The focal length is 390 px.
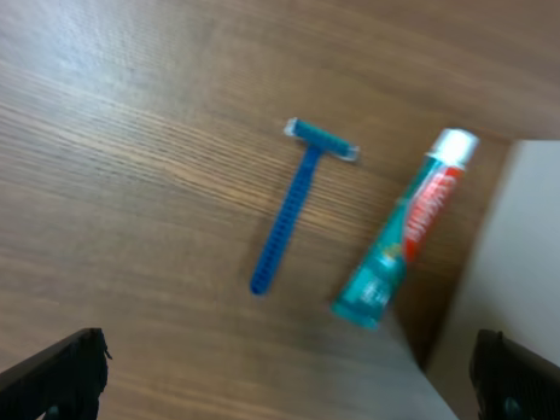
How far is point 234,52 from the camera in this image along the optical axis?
240 mm

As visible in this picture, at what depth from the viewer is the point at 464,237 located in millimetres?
276

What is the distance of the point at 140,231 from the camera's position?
0.252 m

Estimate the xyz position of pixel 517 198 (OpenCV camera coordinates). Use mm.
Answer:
(155, -7, 250)

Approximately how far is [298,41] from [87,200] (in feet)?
0.539

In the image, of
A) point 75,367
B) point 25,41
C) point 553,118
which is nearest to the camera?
point 75,367

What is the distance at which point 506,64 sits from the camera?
10.18 inches

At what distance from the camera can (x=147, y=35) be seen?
9.21 inches

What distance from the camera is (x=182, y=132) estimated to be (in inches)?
9.65

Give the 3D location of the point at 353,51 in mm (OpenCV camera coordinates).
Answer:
(47, -101, 247)

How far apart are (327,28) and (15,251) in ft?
0.784

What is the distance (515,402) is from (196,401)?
0.244 metres

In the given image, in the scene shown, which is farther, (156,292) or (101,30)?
(156,292)

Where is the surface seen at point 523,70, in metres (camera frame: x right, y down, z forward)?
(0.166, -0.095, 0.260)

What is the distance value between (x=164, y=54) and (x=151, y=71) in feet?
0.042

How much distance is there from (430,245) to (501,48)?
0.463 feet

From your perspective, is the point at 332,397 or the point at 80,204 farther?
the point at 332,397

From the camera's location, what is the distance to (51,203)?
24.4 cm

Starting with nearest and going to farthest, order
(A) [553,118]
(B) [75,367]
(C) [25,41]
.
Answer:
(B) [75,367]
(C) [25,41]
(A) [553,118]

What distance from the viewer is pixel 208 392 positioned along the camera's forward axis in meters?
0.275

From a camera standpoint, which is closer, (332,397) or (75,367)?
(75,367)

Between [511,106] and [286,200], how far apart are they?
169 mm

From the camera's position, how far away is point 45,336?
0.843 feet
